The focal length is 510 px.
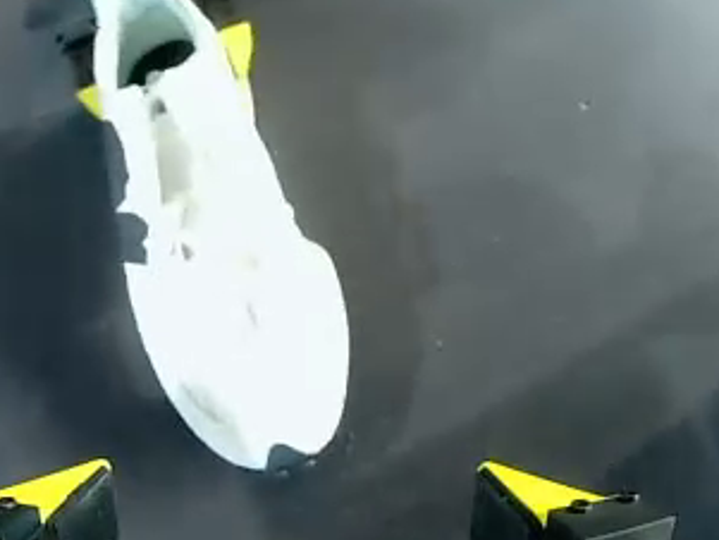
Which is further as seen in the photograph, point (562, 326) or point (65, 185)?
point (65, 185)

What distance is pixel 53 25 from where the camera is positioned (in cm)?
38.5

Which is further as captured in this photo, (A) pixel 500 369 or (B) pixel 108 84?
(A) pixel 500 369

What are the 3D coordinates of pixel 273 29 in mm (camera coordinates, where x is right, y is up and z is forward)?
(-62, 188, 356)

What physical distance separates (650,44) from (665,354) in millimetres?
257

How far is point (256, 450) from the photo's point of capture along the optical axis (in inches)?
8.50

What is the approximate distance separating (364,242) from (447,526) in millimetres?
172

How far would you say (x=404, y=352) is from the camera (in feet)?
0.916

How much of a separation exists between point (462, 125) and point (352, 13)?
0.132 m

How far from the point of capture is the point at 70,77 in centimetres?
35.9

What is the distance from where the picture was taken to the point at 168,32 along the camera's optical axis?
0.287m

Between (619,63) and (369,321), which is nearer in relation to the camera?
(369,321)

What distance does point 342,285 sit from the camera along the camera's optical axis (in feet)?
0.959

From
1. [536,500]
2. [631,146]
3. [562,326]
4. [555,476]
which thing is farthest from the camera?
[631,146]

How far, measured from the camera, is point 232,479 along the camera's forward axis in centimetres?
26.1

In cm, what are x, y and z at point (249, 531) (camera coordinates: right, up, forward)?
(-5.9, -14.8, 25.1)

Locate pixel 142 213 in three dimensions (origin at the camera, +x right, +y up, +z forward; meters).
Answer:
(-0.101, 0.027, 0.219)

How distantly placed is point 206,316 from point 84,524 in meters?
0.139

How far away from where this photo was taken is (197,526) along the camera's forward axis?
25.2 cm

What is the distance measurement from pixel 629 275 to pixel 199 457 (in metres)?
0.285

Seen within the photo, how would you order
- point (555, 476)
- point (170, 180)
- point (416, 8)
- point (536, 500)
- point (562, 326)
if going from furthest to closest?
point (416, 8) → point (562, 326) → point (555, 476) → point (170, 180) → point (536, 500)

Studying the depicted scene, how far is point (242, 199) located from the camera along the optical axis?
218mm

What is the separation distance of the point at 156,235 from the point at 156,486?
15.4 cm
